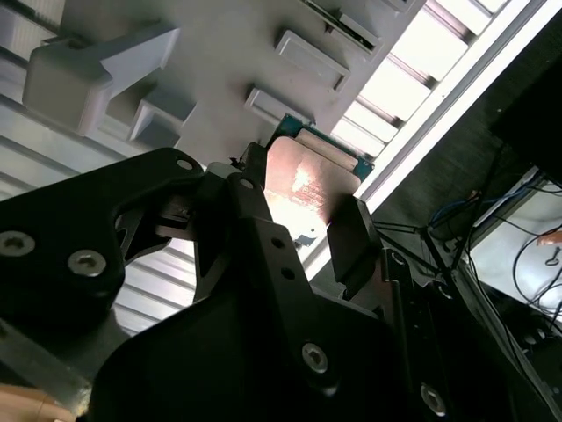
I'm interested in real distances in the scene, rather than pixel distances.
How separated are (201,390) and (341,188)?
0.108 meters

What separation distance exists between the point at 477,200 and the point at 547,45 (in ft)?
1.601

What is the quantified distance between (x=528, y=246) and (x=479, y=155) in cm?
38.7

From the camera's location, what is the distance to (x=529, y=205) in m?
1.156

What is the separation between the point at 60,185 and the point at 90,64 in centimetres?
9.4

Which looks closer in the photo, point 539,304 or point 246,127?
point 246,127

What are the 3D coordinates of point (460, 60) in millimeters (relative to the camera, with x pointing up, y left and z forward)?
(116, -141, 269)

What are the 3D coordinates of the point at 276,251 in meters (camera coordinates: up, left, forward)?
(-0.010, 0.001, 0.083)

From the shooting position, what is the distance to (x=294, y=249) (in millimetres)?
87

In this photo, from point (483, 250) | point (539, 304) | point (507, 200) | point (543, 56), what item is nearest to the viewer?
point (543, 56)

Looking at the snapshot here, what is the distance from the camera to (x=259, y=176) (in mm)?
124

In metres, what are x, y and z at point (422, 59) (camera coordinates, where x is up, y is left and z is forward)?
(0.116, -0.111, 0.269)

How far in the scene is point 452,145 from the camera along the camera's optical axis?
1.200 metres

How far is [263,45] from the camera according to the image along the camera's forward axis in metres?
0.259

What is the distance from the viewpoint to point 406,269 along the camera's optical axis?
0.368 ft

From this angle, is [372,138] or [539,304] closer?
[372,138]

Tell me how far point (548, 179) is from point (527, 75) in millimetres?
329

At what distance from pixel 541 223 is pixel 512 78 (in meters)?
0.511

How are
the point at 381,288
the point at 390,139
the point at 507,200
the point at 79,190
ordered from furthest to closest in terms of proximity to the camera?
the point at 507,200, the point at 390,139, the point at 381,288, the point at 79,190

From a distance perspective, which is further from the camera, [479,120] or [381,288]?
[479,120]

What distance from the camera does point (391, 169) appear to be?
1.059 ft

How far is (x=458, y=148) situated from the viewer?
1.203 meters

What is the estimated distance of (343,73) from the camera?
0.257 metres
